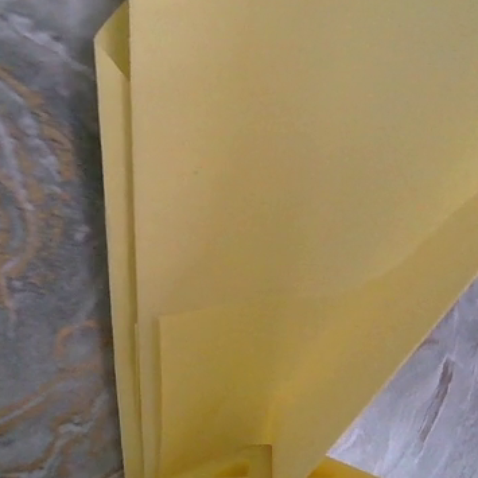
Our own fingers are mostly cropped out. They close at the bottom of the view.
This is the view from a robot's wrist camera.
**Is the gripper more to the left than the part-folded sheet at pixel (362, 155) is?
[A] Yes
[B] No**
[A]

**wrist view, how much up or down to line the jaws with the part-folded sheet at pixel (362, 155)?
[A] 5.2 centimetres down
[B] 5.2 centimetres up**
[B]

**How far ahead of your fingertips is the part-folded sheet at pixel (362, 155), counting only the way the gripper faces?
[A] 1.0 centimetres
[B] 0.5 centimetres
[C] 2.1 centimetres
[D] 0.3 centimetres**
[C]

